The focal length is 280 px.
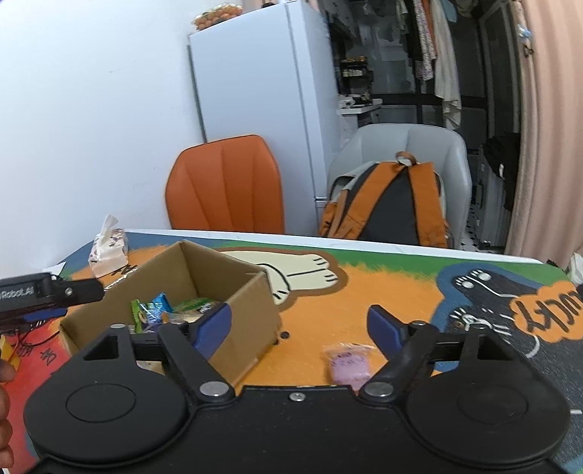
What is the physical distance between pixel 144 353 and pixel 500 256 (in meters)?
0.505

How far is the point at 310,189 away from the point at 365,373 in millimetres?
972

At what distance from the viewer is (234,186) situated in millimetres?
1109

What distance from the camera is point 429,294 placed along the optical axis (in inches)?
13.56

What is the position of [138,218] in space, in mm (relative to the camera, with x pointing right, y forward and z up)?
(-573, 944, 72)

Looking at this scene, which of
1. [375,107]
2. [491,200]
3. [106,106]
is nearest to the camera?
[106,106]

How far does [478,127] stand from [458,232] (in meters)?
2.681

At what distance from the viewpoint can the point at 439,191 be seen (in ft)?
2.176

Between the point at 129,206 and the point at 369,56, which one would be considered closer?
the point at 129,206

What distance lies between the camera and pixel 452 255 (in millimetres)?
414

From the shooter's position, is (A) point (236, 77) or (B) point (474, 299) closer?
(B) point (474, 299)

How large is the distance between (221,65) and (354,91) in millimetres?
2207

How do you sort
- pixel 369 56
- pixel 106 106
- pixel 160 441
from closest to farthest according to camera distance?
pixel 160 441, pixel 106 106, pixel 369 56

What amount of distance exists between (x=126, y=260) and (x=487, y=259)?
70.6 centimetres

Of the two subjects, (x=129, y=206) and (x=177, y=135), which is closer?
(x=129, y=206)

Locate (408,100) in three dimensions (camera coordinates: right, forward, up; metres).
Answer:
(1.277, 2.648, 1.514)

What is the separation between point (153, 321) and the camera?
0.978ft

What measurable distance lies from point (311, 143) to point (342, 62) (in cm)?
221.9

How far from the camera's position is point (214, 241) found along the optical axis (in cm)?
58.5

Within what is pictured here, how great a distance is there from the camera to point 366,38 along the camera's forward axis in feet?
8.350

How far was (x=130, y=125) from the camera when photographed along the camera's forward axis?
0.857m

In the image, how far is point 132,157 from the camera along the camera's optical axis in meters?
0.890

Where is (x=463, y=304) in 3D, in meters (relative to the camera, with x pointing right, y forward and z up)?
(0.226, 0.312, -0.088)
